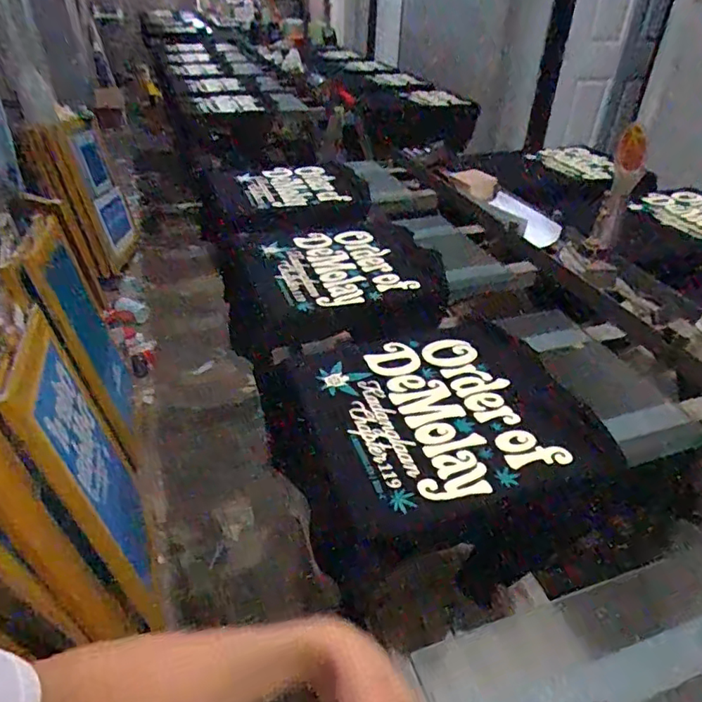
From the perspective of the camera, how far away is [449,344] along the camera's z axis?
41.21 inches

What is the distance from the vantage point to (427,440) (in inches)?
33.37

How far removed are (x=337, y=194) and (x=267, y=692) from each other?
1585 mm

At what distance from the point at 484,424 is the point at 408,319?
1.608ft

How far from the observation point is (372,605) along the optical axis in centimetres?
74.1

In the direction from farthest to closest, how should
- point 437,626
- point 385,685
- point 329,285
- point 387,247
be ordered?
point 387,247 > point 329,285 > point 437,626 > point 385,685

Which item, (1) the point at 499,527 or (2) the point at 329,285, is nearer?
(1) the point at 499,527

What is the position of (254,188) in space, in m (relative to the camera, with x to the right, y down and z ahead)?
(-0.331, -0.557, 1.825)

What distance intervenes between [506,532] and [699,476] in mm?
307

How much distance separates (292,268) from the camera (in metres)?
1.32

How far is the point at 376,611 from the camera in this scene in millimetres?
738

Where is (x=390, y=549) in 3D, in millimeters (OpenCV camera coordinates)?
(55, 280, 752)

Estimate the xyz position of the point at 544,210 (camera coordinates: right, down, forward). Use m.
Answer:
(0.542, -0.394, 1.499)

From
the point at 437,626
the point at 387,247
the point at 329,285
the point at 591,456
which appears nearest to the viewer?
the point at 437,626

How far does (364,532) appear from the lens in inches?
29.55

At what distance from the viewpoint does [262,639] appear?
0.42 meters

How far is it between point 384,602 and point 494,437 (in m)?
0.30

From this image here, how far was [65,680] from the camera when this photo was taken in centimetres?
38.9

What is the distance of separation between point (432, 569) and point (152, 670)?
438 mm

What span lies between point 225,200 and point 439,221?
0.59 meters

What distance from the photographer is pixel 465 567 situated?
0.74 metres

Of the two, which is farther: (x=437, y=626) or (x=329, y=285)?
(x=329, y=285)

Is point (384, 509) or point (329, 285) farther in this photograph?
point (329, 285)
